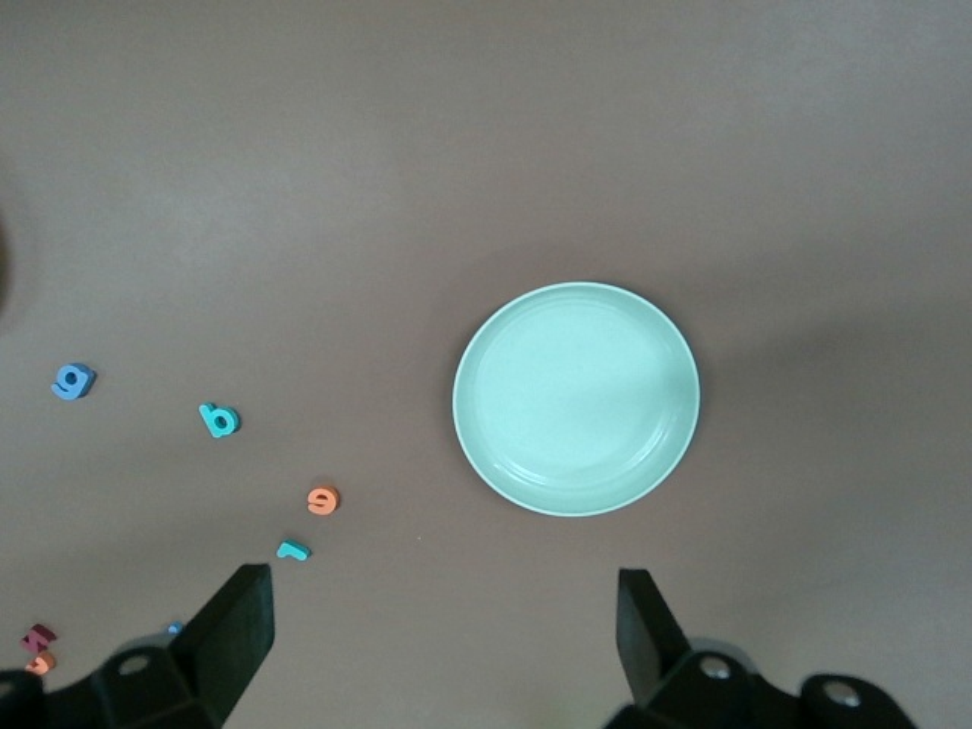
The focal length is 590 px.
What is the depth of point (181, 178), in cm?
46.2
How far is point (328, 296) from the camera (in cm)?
48.2
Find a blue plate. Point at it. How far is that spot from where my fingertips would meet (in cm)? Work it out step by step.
Where the fingertips would meet: at (451, 580), depth: about 16.4 cm
Blue plate: at (574, 394), depth: about 49.5 cm
Ahead = object depth - fingertip depth = 49.5 - 16.4 = 33.1 cm
Right of the fingertips: about 8.2 cm
Down from the fingertips: about -3.7 cm
Distance = sqrt(ahead^2 + right^2 + down^2) = sqrt(33.1^2 + 8.2^2 + (-3.7)^2) = 34.3 cm
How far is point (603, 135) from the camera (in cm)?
44.6
